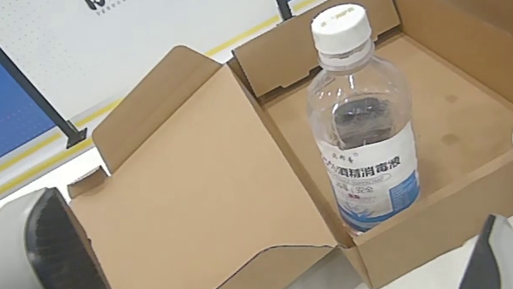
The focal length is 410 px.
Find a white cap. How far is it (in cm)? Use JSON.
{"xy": [341, 31], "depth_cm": 21.0}
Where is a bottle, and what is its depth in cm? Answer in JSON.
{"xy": [361, 100], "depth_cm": 23.4}
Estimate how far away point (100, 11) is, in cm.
216.9
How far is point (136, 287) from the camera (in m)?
0.364
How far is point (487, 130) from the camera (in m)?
0.367
